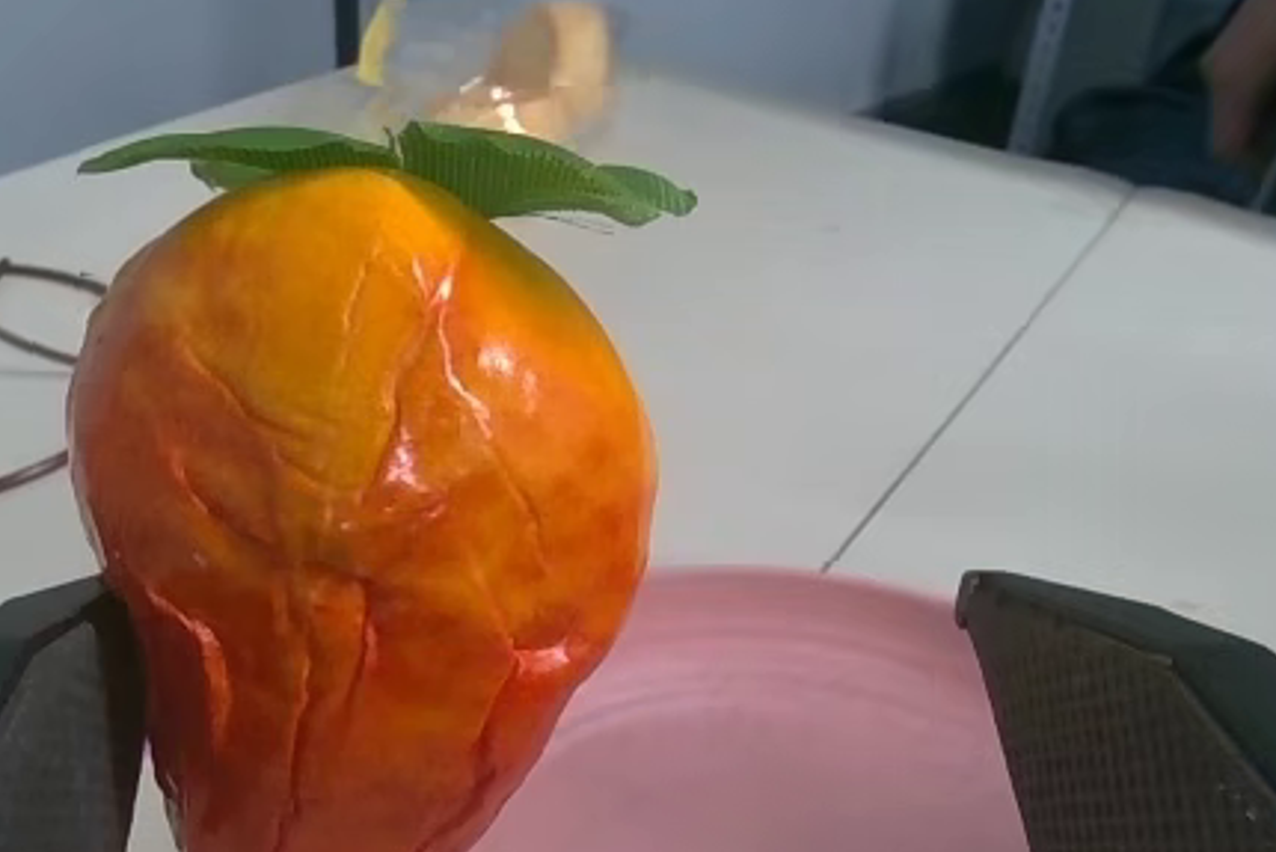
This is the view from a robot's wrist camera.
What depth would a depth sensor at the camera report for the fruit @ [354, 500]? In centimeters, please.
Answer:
It's 8.0 cm away.
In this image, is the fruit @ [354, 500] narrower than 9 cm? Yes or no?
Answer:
Yes.
